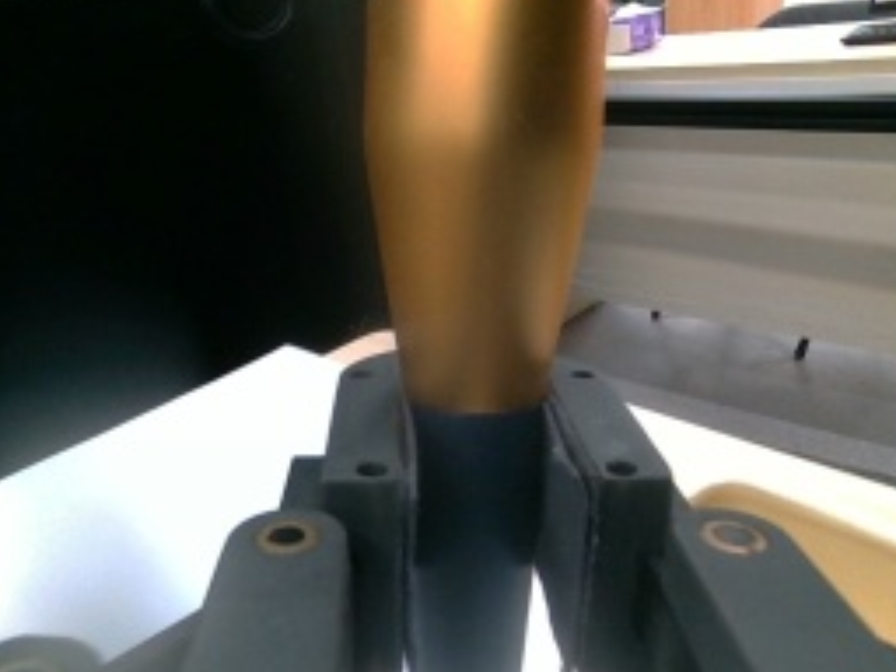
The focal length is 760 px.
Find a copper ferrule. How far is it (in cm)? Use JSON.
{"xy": [488, 26], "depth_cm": 7.2}
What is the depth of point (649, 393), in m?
1.773
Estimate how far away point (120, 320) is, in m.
1.282
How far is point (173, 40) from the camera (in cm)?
127.8
